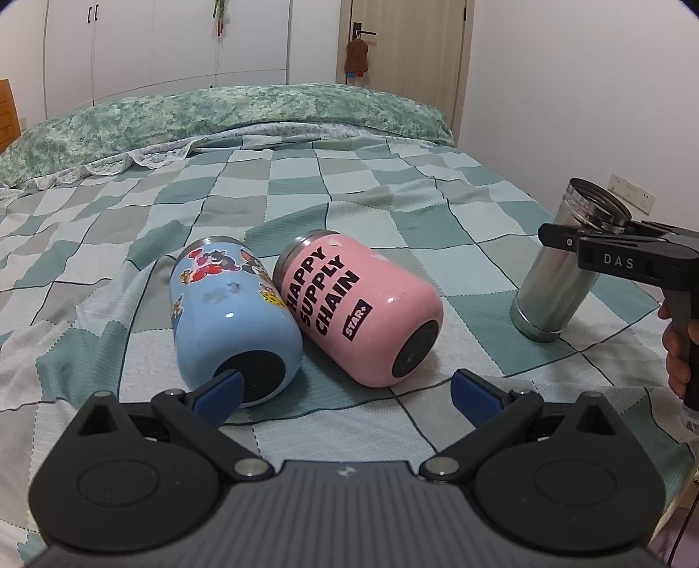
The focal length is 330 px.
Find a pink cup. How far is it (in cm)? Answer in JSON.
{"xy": [358, 306], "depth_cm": 19.5}
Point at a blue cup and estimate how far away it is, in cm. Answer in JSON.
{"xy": [231, 315], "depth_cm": 17.2}
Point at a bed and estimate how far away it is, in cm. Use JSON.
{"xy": [392, 206], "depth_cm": 48.6}
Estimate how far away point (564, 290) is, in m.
0.232
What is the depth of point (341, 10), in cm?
144.9
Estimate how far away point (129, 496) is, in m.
0.042
